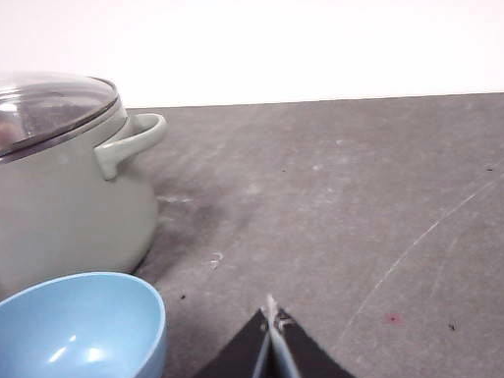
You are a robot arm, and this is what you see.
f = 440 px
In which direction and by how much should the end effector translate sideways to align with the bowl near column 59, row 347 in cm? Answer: left: 13.6 cm
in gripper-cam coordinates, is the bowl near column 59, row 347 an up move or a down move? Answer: down
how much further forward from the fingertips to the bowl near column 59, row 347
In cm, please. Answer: 12.4 cm
